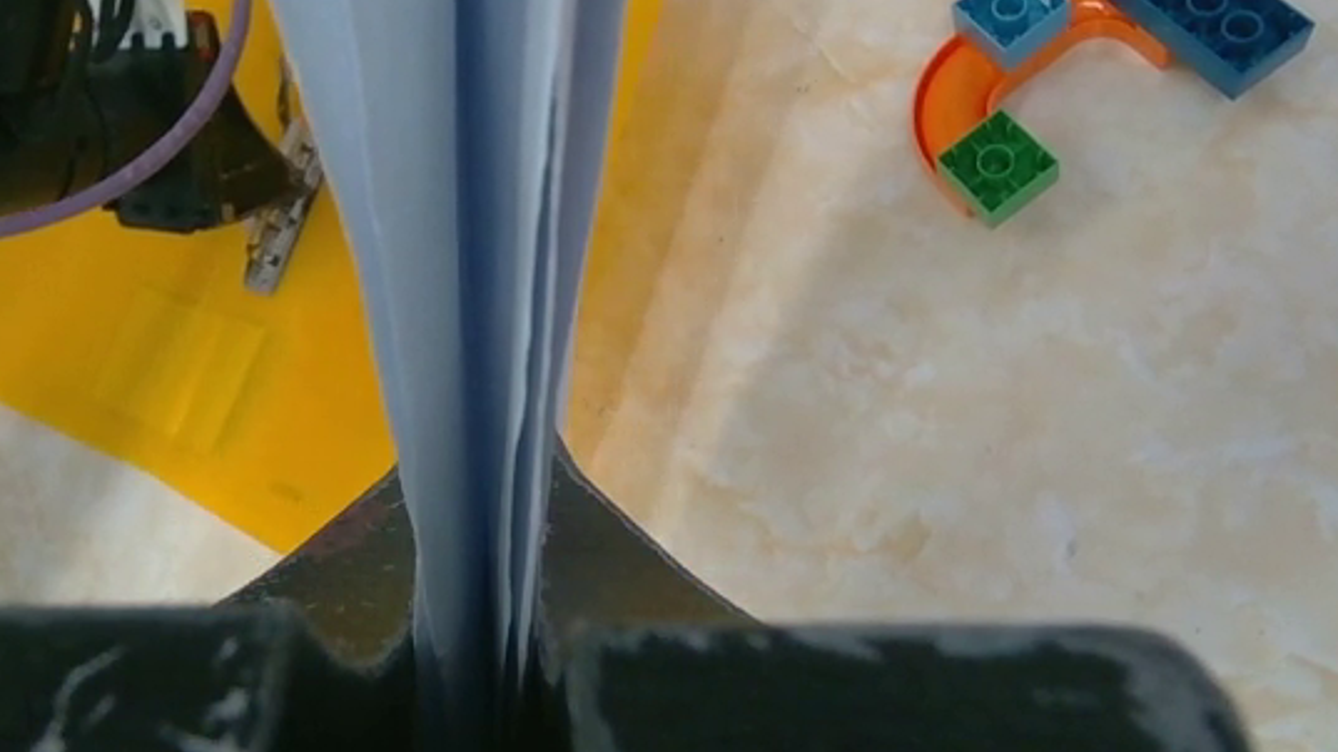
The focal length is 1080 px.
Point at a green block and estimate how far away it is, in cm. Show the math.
Location: (997, 165)
Edges: (970, 132), (1025, 202)
Apparent span = sqrt((1025 - 970)**2 + (202 - 132)**2) = 89 px
Physical span ~ 3.6 cm
Depth = focal length * physical span / apparent span = 1080 * 3.6 / 89 = 43.7 cm
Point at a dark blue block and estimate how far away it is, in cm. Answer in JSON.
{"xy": [1242, 6], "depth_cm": 40.3}
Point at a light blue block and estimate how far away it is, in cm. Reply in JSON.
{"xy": [1012, 11], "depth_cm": 43.7}
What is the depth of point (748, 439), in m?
0.450
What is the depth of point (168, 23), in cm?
46.7
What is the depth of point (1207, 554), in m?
0.370
